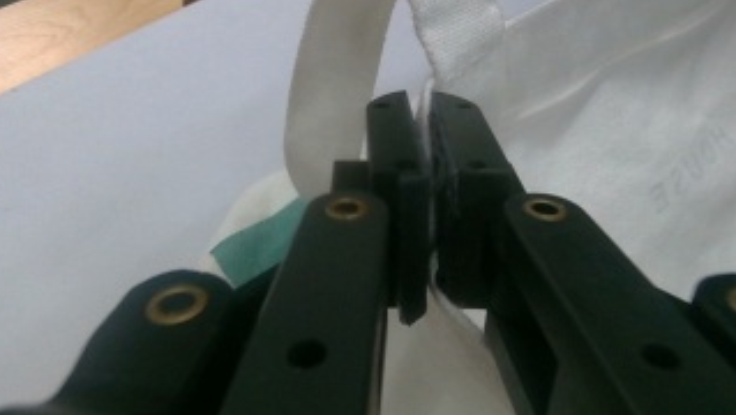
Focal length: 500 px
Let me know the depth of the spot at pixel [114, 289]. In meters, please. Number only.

0.210

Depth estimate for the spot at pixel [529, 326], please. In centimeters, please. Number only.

7.9

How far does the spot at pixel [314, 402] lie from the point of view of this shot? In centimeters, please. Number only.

4.9

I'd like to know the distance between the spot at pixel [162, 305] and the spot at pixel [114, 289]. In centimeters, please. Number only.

16.7

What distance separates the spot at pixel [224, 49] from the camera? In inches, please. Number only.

11.8

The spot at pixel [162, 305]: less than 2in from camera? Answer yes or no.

No

